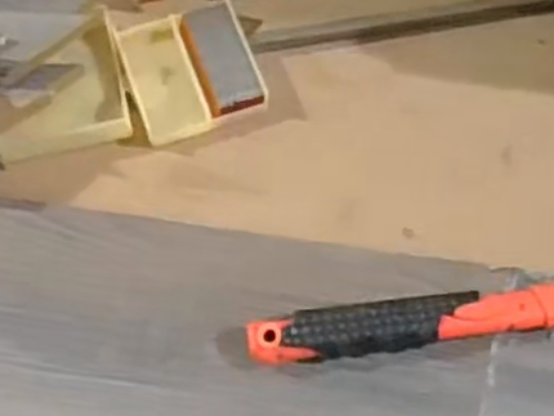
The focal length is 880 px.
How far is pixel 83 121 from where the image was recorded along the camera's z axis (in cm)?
46.3

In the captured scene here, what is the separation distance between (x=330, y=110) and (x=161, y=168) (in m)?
0.095

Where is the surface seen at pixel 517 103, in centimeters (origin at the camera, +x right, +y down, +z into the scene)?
(12.9, -5.6, 46.7)

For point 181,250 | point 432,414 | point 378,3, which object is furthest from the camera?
point 378,3

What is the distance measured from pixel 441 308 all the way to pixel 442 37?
161 millimetres

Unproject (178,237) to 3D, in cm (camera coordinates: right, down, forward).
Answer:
(-4.9, 1.5, 44.2)

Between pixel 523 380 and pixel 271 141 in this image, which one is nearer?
pixel 523 380

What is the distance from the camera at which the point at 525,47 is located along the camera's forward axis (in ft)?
1.580

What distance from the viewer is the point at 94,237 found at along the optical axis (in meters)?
0.439

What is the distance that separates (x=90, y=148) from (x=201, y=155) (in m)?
0.058

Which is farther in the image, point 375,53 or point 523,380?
point 375,53

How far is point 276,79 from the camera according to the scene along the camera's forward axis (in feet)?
1.551

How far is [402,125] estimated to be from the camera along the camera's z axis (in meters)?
0.465

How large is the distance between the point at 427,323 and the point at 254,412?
0.088 m

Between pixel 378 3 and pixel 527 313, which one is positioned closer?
pixel 527 313

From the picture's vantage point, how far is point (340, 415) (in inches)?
15.63

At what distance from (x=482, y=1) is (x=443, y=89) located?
0.184 feet

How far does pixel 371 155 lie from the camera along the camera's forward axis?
0.460 meters

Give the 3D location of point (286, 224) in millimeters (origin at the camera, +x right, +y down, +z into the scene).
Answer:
(5, 8, 449)

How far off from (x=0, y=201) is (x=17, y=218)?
13 mm

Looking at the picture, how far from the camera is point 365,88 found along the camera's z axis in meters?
0.472

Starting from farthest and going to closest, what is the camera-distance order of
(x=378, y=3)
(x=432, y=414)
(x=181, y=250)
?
(x=378, y=3), (x=181, y=250), (x=432, y=414)

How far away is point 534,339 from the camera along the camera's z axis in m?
0.417
